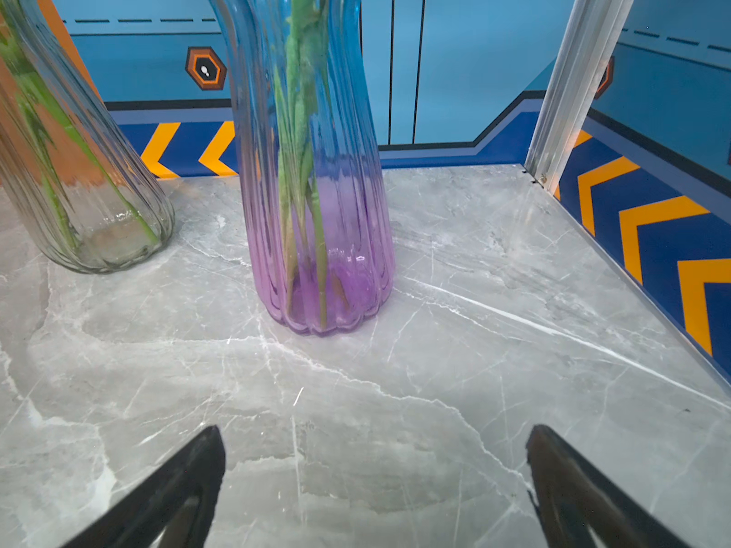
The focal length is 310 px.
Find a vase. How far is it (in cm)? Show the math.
Position in the image: (310, 172)
Endpoints: (239, 170), (377, 152)
Size in the image = √((377 − 239)² + (170 − 152)²) = 139 px
True size ≈ 8.4 cm
Distance from the camera = focal length × true size ÷ size in the image = 310 × 8.4 ÷ 139 = 18.7 cm
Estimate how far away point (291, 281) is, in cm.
20.1
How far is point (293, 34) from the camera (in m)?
0.14
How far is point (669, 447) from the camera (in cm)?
18.2
